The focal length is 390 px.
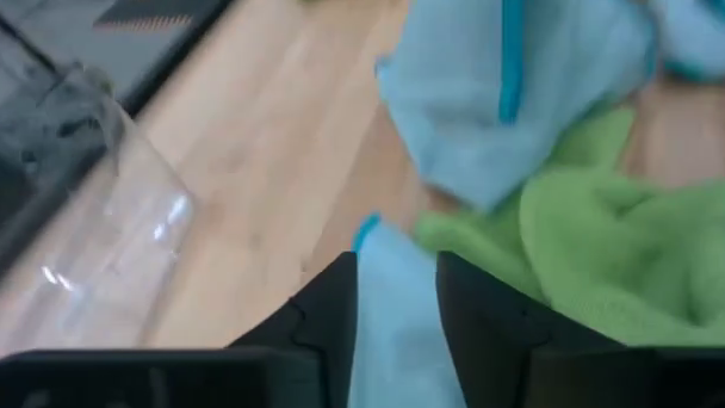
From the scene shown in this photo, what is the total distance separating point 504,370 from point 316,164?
276 millimetres

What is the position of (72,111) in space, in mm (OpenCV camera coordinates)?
(-1802, -574, 2369)

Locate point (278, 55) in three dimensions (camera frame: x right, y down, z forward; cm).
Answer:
(-9.8, -17.2, 44.7)

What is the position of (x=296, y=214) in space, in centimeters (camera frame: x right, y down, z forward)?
(-5.2, 0.8, 30.3)

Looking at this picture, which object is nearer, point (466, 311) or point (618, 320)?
point (466, 311)

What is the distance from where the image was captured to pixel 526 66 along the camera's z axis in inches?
8.87

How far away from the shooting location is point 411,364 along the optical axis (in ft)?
0.625

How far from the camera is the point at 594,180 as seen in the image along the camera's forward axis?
215 mm

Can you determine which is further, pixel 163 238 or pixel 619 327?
pixel 163 238

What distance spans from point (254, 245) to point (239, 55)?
0.287 metres

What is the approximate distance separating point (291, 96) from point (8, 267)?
319 millimetres

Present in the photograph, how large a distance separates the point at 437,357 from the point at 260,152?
248mm

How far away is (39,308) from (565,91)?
444 mm

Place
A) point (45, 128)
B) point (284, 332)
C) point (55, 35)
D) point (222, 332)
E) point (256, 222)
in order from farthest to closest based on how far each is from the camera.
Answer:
point (55, 35) → point (45, 128) → point (256, 222) → point (222, 332) → point (284, 332)

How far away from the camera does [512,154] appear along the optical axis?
0.239m

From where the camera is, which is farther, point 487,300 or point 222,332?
point 222,332

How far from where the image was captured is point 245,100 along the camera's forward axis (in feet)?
1.361

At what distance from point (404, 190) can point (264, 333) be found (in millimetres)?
229

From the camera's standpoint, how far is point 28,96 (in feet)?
8.461

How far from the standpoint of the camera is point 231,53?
1.589ft

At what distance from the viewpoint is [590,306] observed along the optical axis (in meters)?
0.174

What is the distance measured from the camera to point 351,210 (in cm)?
28.9

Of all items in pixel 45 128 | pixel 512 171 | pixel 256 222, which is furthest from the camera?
pixel 45 128
